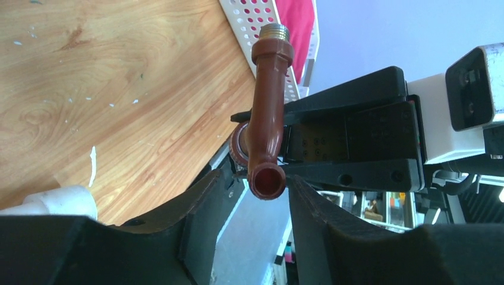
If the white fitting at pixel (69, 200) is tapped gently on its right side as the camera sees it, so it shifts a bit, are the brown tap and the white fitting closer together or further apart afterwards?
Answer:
further apart
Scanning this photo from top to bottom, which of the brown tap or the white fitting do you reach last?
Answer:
the white fitting
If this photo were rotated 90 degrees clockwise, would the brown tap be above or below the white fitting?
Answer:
below
